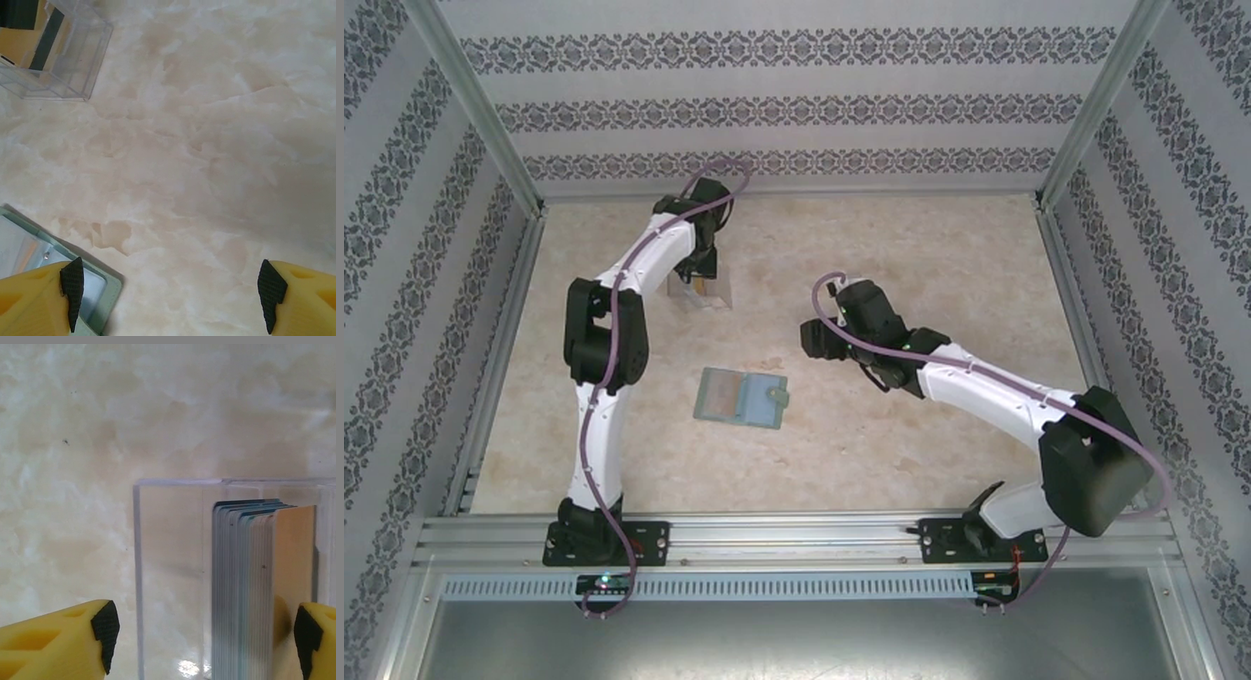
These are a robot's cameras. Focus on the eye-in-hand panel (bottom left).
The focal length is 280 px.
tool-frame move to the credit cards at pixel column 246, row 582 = right 1.3 cm, then up 1.2 cm, then forward 0.2 cm
